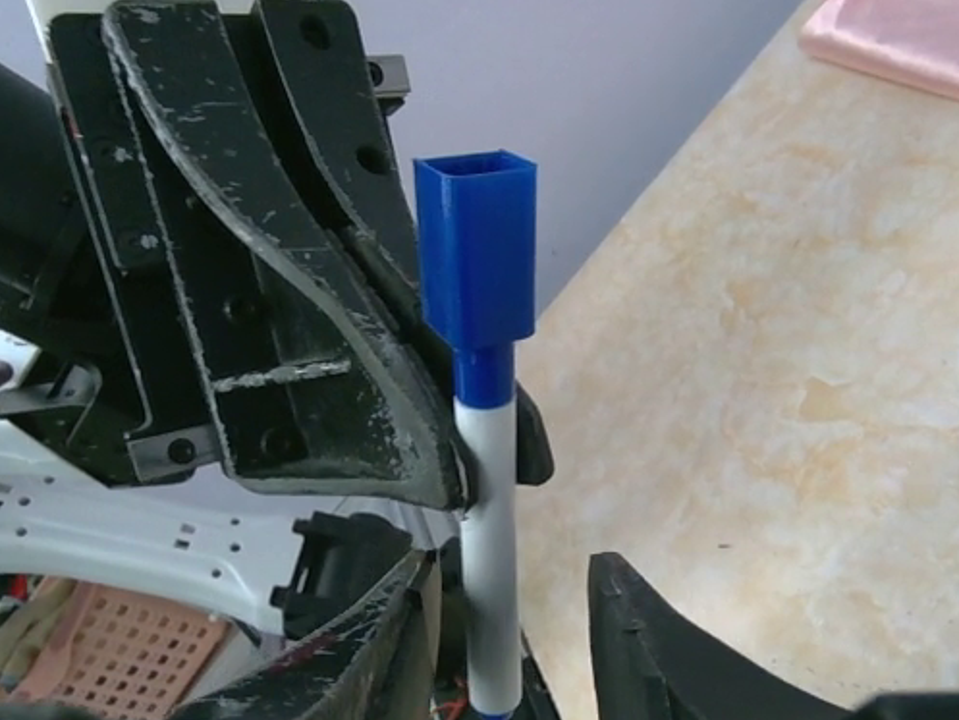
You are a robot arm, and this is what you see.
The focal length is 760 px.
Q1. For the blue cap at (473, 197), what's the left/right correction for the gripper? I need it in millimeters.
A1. 4 millimeters left.

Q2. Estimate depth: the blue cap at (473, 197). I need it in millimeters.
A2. It's about 93 millimeters away.

